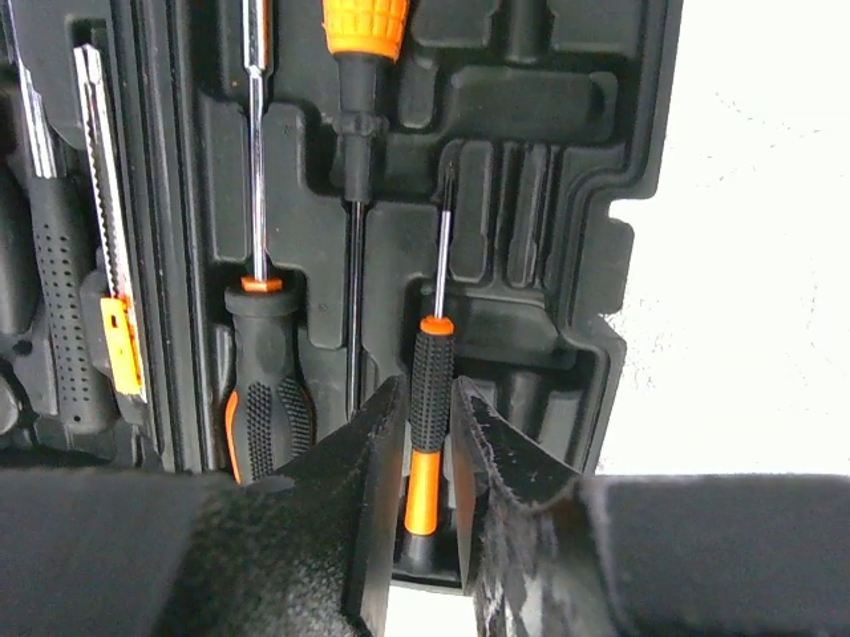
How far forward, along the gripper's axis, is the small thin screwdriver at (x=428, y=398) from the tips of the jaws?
1.0 cm

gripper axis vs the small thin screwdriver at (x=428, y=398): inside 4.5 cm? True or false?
true

